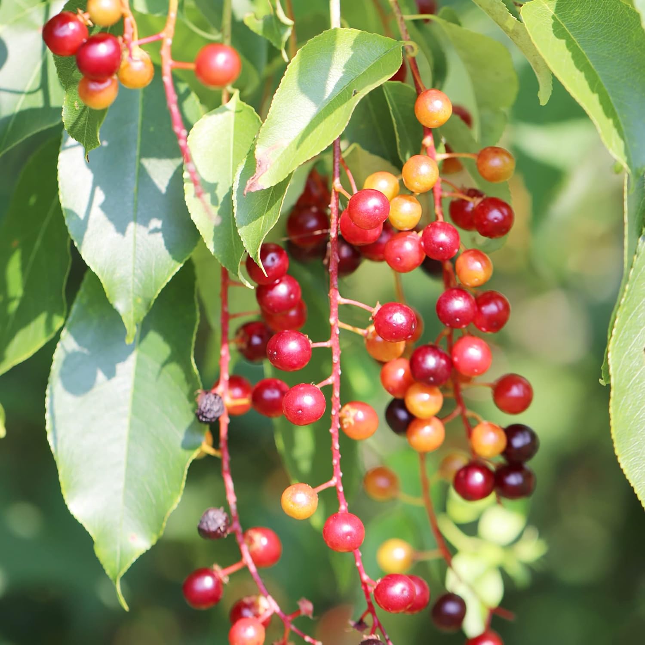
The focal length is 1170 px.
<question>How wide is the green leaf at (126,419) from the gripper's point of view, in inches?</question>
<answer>Approx. 1.2 in.</answer>
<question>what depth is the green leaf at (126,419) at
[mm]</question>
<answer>Approx. 225 mm.</answer>
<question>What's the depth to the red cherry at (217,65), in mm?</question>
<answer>Approx. 189 mm.</answer>
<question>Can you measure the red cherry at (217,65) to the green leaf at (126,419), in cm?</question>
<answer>Approx. 7.3 cm.</answer>
